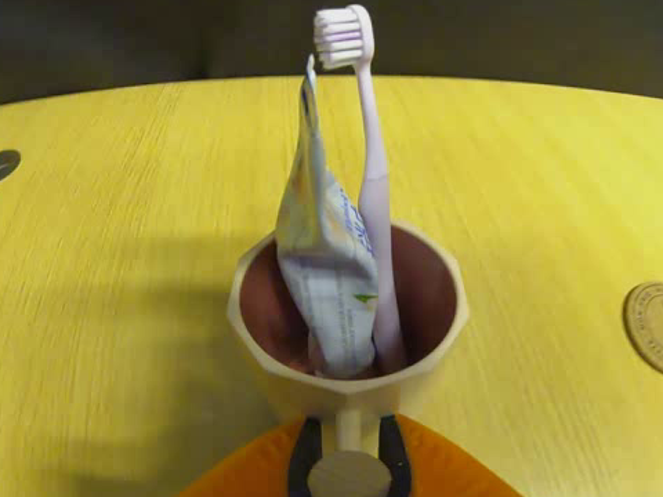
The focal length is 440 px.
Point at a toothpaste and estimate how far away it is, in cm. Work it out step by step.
Pixel: (322, 238)
Edges: (275, 234), (357, 208)
Size in the image = √((357 − 275)² + (234 − 208)²) = 86 px
Actual size ≈ 2.6 cm
Distance from the camera = focal length × actual size / size in the image = 440 × 2.6 / 86 = 13.3 cm
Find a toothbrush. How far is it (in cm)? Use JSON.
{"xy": [340, 24], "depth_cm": 12.3}
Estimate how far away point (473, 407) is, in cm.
21.3
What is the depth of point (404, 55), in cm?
42.7
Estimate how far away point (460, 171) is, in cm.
36.1
